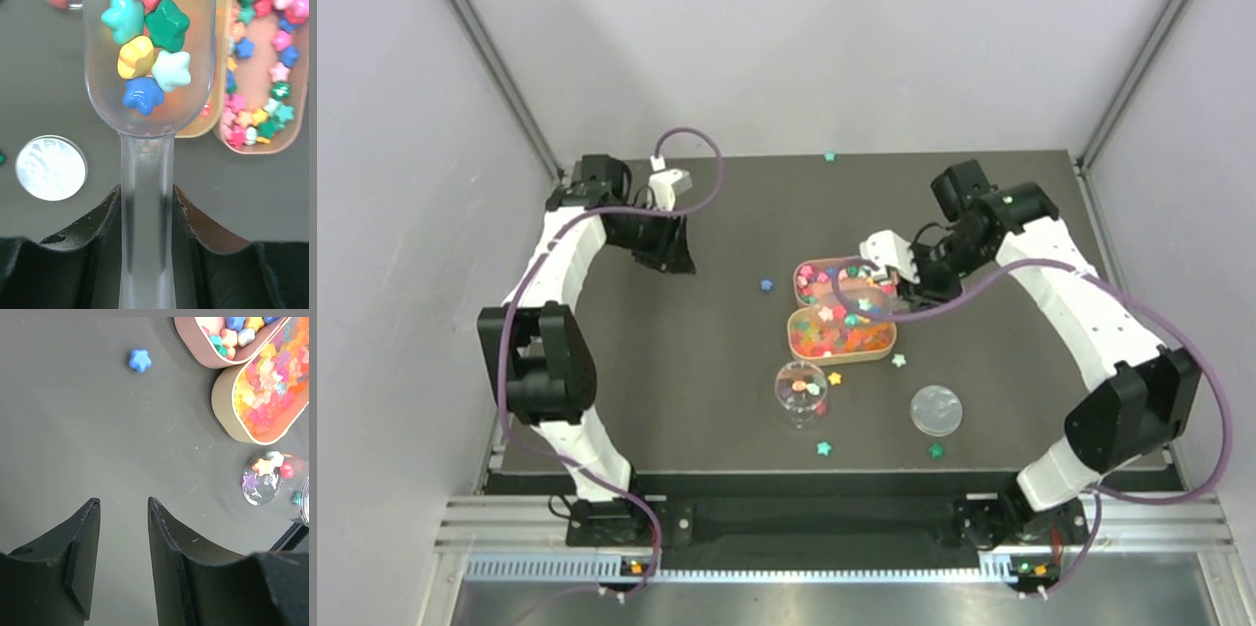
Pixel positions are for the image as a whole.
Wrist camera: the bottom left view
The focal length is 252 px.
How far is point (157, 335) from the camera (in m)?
0.275
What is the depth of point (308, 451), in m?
0.390
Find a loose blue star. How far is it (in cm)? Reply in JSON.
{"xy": [140, 359], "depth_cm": 26.0}
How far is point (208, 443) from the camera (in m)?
0.324
